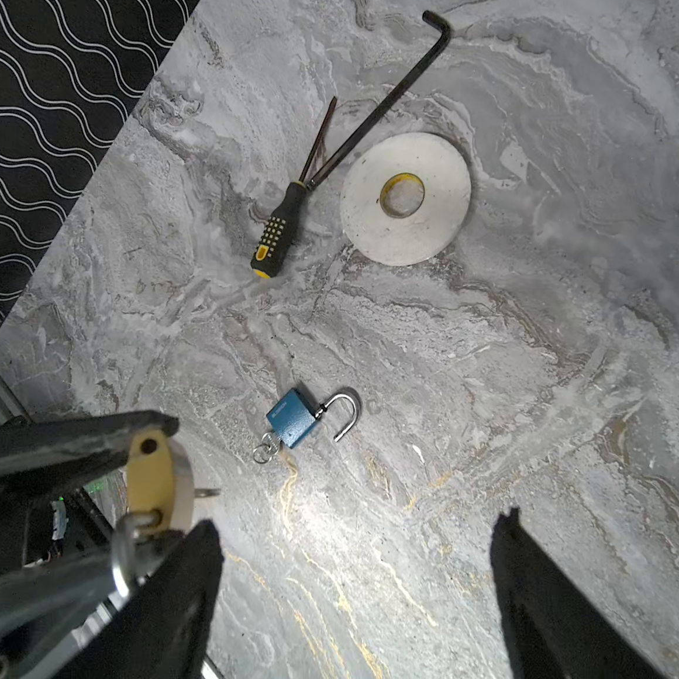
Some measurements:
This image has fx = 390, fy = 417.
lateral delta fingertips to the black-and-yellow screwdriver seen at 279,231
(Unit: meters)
left by 0.068 m
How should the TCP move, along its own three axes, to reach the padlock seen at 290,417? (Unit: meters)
left by 0.053 m, then down by 0.138 m, then forward by 0.208 m
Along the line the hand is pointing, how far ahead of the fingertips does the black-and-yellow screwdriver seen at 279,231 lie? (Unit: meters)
about 0.305 m
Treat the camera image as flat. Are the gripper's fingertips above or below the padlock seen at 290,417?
below
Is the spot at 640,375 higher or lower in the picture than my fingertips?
higher
